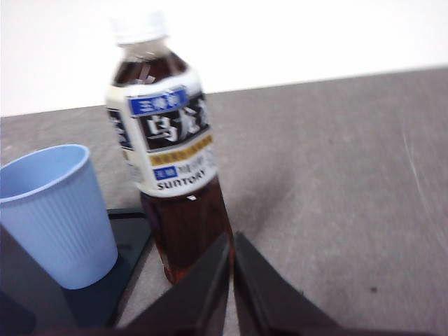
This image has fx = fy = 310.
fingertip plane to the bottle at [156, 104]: 75 millimetres
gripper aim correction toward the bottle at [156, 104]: Left: 42 millimetres and up: 41 millimetres
